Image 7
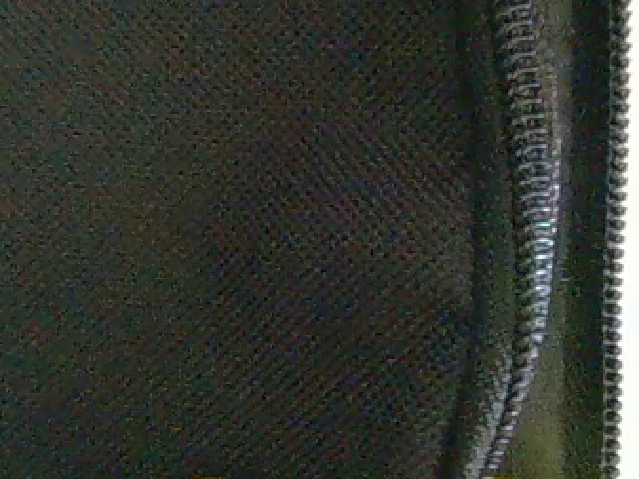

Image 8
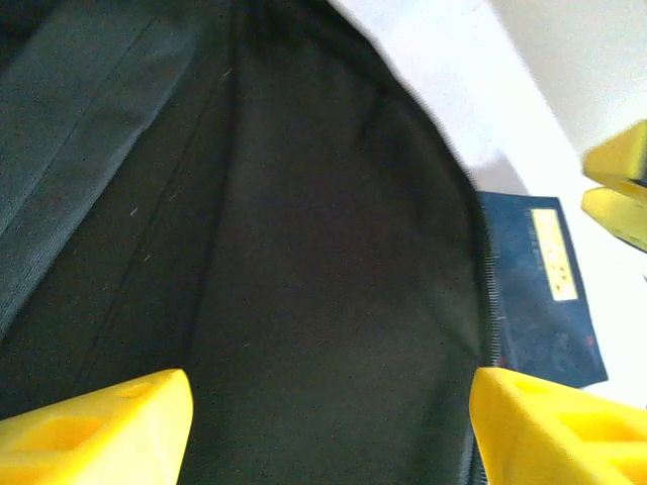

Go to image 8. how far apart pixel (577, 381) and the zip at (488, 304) Estimated: 22.0 cm.
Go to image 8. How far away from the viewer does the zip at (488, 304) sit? Looks like 21.5 cm.
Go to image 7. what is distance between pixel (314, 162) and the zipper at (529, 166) That's roughly 2.4 cm.
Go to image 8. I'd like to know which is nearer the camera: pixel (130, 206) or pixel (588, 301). Should be pixel (130, 206).
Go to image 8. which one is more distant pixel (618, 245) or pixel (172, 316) Pixel (618, 245), it's more distant.
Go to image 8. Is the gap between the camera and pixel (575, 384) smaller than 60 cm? yep
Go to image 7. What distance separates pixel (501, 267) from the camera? 8.0 cm, roughly.
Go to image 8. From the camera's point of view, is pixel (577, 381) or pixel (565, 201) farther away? That's pixel (565, 201).
